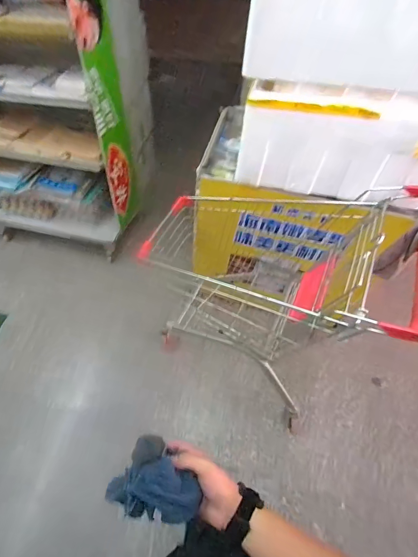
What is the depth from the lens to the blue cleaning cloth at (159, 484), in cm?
45.6
